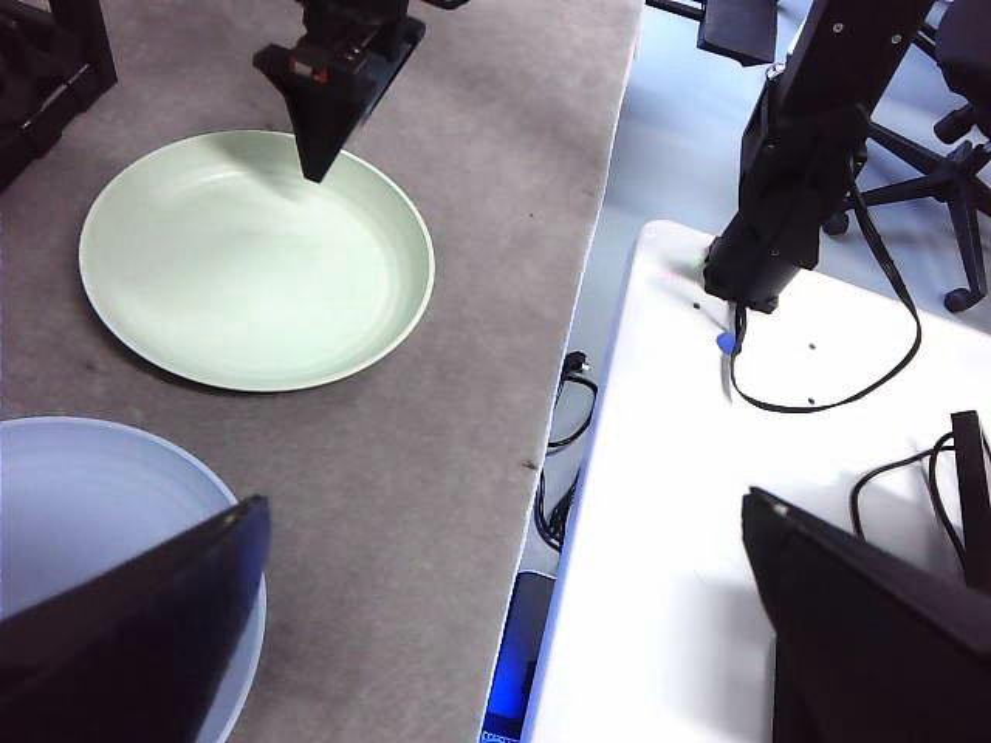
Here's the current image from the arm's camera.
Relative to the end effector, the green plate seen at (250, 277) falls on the left.
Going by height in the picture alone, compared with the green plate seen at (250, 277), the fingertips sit lower.
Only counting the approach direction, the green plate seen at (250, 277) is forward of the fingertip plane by 317 millimeters.
